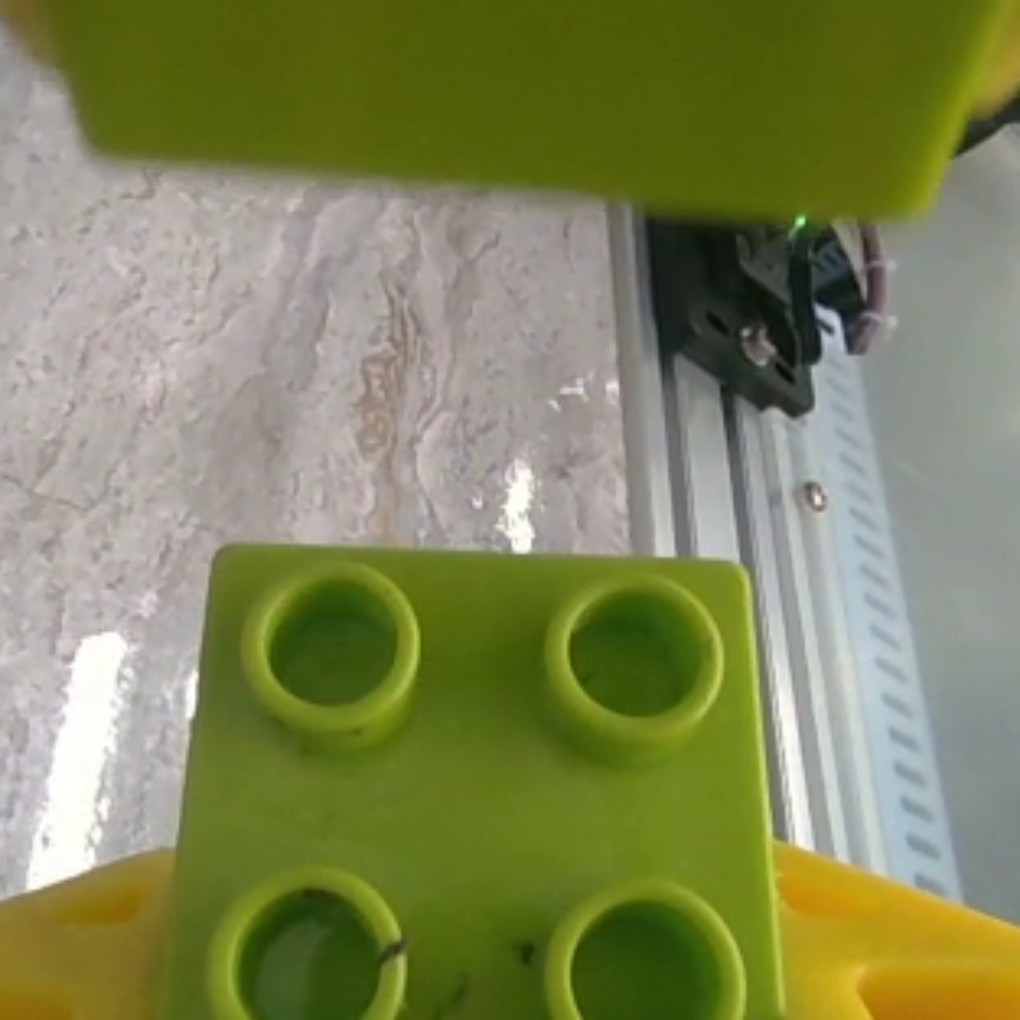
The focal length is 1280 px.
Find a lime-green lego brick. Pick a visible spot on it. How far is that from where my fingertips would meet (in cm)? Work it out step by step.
Where the fingertips would meet: at (454, 916), depth ≈ 9.3 cm
Lime-green lego brick: at (490, 800), depth ≈ 6.7 cm
Ahead = object depth - fingertip depth = 6.7 - 9.3 = -2.6 cm
Right of the fingertips ≈ 0.2 cm
Down from the fingertips ≈ -1.6 cm
Total distance = √(ahead² + right² + down²) = √((-2.6)² + 0.2² + (-1.6)²) = 3.1 cm
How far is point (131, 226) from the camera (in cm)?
25.2
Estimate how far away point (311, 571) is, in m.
0.07
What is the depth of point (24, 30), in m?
0.04
